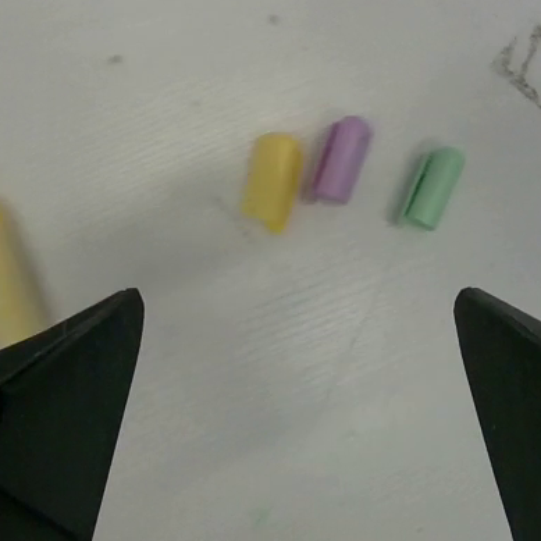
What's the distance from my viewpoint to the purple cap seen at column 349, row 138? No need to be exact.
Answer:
25 centimetres
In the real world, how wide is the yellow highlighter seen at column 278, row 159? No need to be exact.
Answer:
2 centimetres
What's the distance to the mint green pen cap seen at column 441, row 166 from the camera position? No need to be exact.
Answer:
26 centimetres
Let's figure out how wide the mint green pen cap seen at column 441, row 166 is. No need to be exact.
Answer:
2 centimetres
